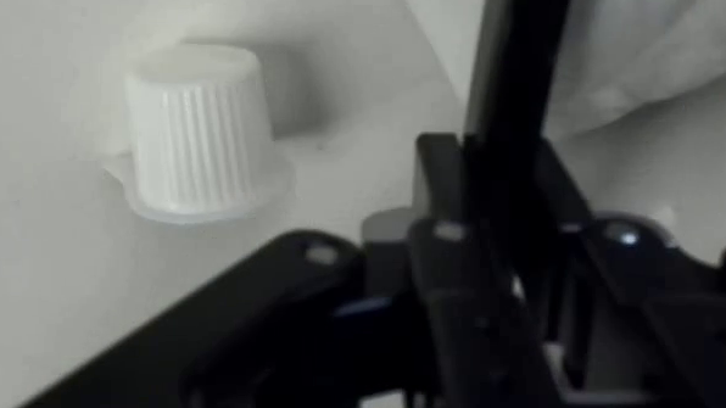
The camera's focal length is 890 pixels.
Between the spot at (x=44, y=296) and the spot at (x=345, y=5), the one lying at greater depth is the spot at (x=44, y=296).
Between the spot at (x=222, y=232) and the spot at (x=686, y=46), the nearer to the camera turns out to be the spot at (x=686, y=46).
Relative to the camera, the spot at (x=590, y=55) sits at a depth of 173 mm.
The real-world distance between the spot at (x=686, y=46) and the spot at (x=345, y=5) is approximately 69 mm.
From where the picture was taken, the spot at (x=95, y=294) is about 232 mm away.
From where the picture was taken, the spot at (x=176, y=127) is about 172 mm away.
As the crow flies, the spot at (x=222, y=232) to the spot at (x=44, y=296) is 51 mm.
